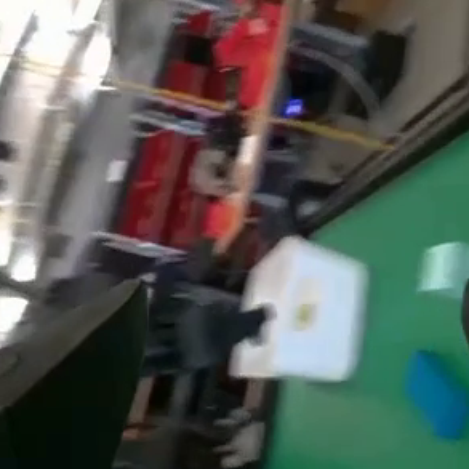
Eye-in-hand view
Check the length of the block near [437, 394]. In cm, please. around 5.7 cm
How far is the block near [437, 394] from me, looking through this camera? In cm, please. around 32.6 cm
